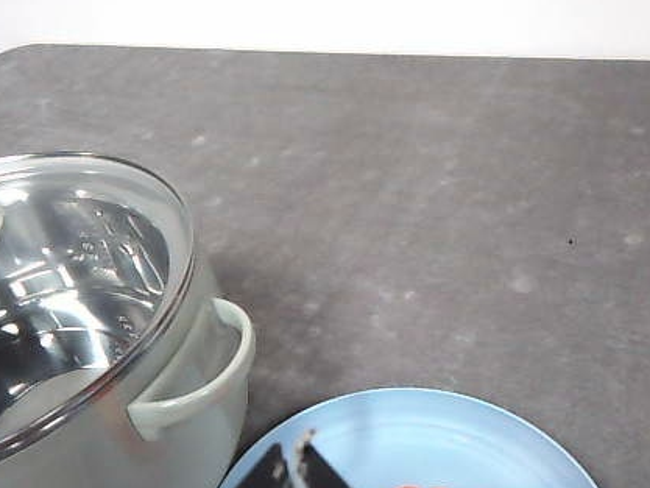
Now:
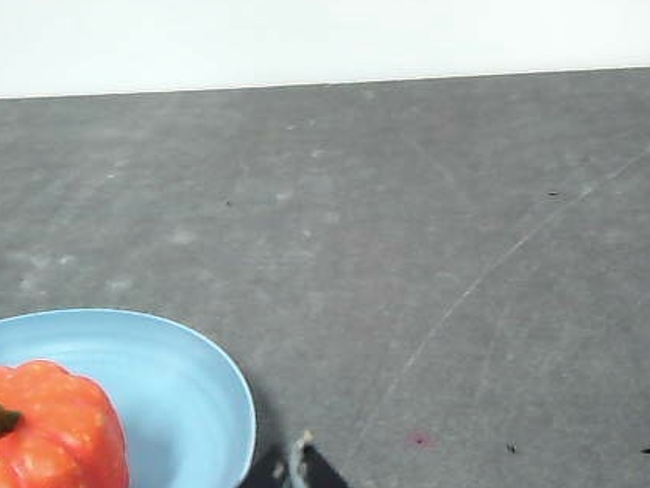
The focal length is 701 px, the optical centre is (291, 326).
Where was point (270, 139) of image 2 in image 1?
[614, 147]
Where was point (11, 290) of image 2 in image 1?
[363, 326]
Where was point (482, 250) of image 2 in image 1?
out of view
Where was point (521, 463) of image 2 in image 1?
out of view
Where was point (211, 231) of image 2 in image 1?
[553, 280]
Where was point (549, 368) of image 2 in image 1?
out of view
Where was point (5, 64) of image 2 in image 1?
[331, 18]
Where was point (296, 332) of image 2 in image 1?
out of view
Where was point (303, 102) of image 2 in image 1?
out of view
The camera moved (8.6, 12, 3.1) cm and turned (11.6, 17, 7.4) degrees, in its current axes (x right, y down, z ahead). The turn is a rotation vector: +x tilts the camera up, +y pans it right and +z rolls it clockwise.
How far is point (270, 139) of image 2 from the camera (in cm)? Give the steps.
In image 1: (614, 147)
Lens distortion: small
With the camera's turn undone = (614, 147) rotated by (-11.6, -17, -7.4) degrees = (366, 279)
Disparity in y = 279 - 139 = 140 px
Pixels from centre = 279 - 326 = -47 px
Depth = (focal length * move down - pixels from centre * move ahead) / disparity = (701 * 12 - (-47) * 3.1) / 140 = (8412 - (-145.7)) / 140 = 8557.7 / 140 = 61.1 cm
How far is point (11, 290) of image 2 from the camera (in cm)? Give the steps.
In image 1: (363, 326)
Lens distortion: small
With the camera's turn undone = (363, 326) rotated by (-11.6, -17, -7.4) degrees = (161, 476)
Disparity in y = 476 - 290 = 186 px
Pixels from centre = 476 - 326 = 150 px
Depth = (focal length * move down - pixels from centre * move ahead) / disparity = (701 * 12 - 150 * 3.1) / 186 = (8412 - 465) / 186 = 7947 / 186 = 42.7 cm
